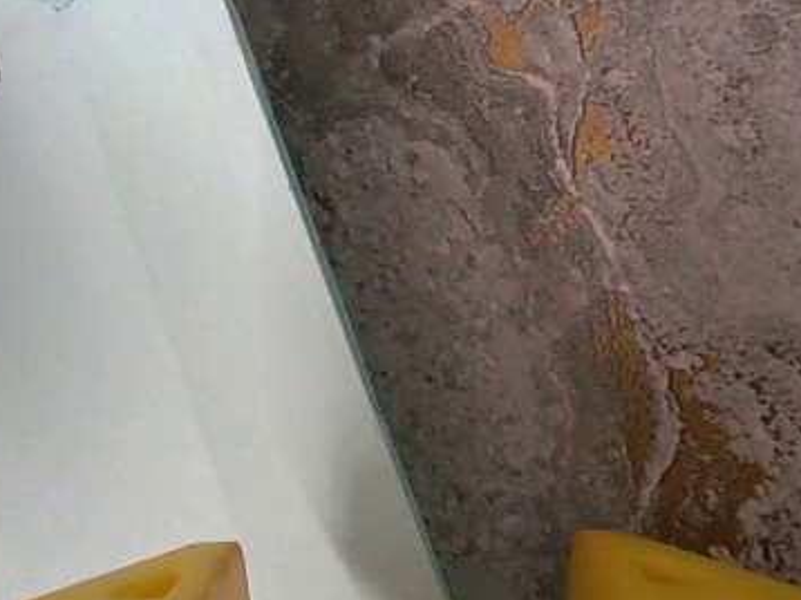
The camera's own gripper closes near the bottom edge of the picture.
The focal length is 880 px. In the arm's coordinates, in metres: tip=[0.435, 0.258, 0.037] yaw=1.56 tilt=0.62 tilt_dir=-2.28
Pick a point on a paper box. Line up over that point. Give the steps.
Paper box: pixel (45, 357)
Going straight down, the gripper lands at: (483, 517)
Gap right in the picture ≈ -0.076 m
Gap up in the picture ≈ 0.015 m
Picture right, in the arm's axes = (cos(yaw), sin(yaw)) = (cos(1.56), sin(1.56)) = (0.011, 1.000)
Picture up, in the arm's axes = (-sin(yaw), cos(yaw)) = (-1.000, 0.011)
Move = gap right · picture right + gap up · picture up = -0.076 · (0.011, 1.000) + 0.015 · (-1.000, 0.011) = (-0.016, -0.076) m
Goal = tip + move = (0.435, 0.258) + (-0.016, -0.076) = (0.419, 0.182) m
Distance to move = √((-0.016)² + (-0.076)²) = 0.078 m
Lined up before the move (within 0.02 m)? 0.078 ≥ 0.02, so no
